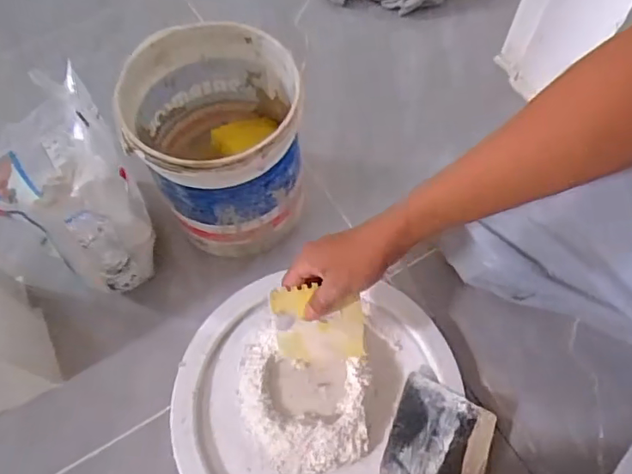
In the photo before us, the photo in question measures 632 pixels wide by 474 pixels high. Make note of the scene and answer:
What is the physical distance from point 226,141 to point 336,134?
0.195m

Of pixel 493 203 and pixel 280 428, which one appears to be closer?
pixel 493 203

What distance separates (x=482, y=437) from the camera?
549 mm

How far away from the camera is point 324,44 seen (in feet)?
2.753

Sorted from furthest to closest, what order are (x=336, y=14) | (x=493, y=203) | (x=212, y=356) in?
(x=336, y=14) > (x=212, y=356) > (x=493, y=203)

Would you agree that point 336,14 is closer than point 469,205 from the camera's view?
No

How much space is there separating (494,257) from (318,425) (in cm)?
24.4

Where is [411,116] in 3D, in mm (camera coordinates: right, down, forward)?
(141, -177, 787)

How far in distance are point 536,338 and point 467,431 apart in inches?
5.33

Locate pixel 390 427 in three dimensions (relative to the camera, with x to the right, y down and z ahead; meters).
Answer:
(0.077, 0.198, 0.556)

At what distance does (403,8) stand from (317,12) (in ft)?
0.445

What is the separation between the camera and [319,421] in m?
0.544

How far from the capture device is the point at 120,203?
1.724ft

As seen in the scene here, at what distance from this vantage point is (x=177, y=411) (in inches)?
22.00

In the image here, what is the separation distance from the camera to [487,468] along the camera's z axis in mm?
545

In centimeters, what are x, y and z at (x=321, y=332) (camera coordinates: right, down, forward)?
(0.5, 9.3, 52.0)

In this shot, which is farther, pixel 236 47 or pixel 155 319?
pixel 155 319

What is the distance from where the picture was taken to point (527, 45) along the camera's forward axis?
0.720 metres

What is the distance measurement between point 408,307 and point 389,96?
348mm

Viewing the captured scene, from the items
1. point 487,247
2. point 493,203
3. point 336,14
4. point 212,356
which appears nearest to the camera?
point 493,203

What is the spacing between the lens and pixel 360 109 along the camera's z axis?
787mm

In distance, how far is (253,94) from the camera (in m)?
0.628

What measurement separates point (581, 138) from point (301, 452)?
389 mm
